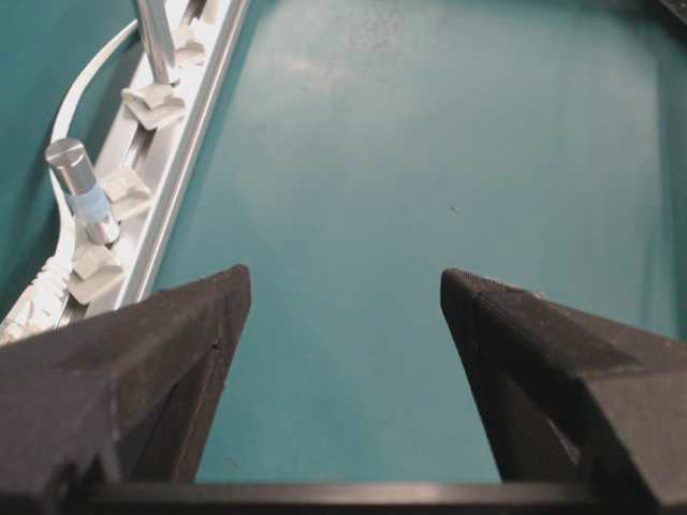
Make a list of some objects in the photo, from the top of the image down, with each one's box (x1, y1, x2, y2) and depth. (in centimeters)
- silver metal rod: [132, 0, 178, 84]; 26.5 cm
- silver metal rail: [0, 0, 250, 344]; 27.3 cm
- white cable: [0, 20, 137, 345]; 23.0 cm
- white plastic bracket: [172, 24, 206, 68]; 30.0 cm
- white plastic bracket: [121, 83, 186, 130]; 28.3 cm
- silver metal rod: [45, 137, 120, 245]; 21.2 cm
- white plastic bracket: [101, 166, 151, 222]; 26.2 cm
- white plastic bracket: [69, 242, 125, 305]; 24.7 cm

